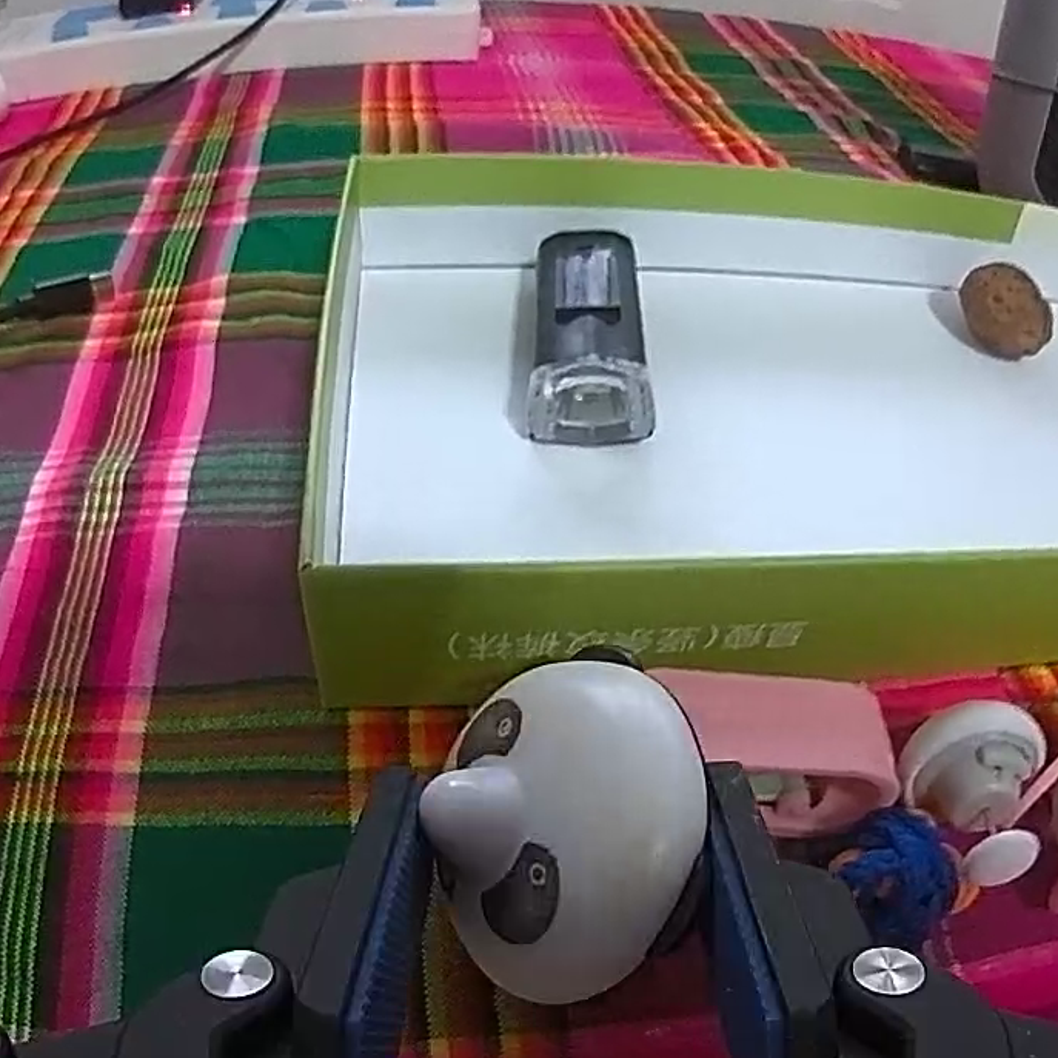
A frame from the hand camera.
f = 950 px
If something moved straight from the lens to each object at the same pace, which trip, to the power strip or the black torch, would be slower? the power strip
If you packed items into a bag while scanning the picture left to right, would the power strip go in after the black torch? no
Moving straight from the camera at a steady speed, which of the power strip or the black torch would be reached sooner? the black torch
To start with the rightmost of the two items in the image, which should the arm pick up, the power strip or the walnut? the walnut
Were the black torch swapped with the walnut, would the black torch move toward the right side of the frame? yes
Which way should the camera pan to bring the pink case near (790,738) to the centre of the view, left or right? right
